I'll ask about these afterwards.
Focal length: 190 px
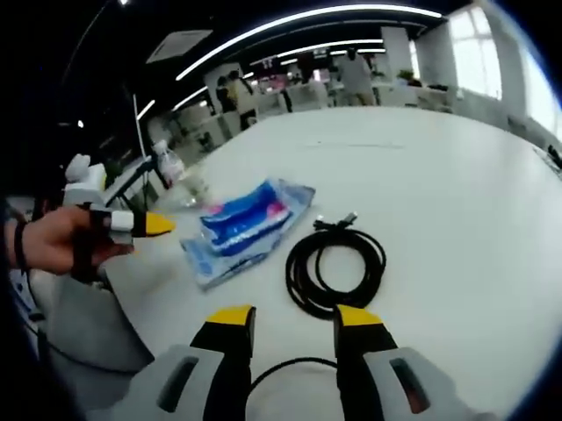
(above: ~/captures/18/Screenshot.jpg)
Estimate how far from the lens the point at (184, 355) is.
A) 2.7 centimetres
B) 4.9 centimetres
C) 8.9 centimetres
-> B
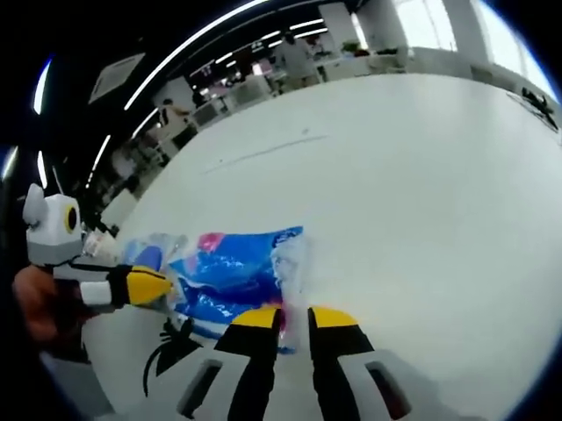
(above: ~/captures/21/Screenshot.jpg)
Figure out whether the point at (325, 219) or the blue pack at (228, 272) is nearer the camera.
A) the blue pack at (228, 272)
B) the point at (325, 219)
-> A
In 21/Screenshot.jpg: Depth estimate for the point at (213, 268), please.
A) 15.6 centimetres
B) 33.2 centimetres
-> A
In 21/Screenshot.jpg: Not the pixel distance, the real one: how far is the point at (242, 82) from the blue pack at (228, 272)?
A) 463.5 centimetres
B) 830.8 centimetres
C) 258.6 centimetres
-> C
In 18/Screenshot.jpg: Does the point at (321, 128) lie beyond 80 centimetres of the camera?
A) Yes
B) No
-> B
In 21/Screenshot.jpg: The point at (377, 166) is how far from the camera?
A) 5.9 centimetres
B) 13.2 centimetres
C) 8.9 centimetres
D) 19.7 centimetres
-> D
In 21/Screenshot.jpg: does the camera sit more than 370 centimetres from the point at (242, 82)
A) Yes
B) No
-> B
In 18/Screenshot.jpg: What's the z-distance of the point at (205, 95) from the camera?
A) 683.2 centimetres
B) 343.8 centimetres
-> B
